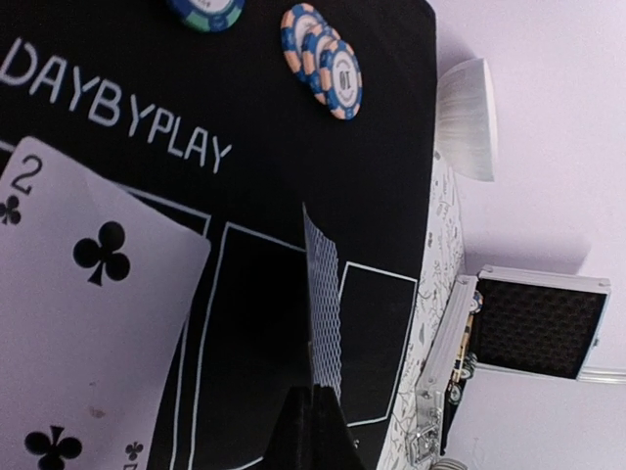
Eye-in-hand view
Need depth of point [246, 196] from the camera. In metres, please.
Close to 0.111m.
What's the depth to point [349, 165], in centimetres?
16.4cm, roughly.
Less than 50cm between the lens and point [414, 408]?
yes
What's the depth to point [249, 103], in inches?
I'd estimate 4.3in.
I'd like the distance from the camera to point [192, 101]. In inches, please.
3.5in.
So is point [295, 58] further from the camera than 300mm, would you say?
no
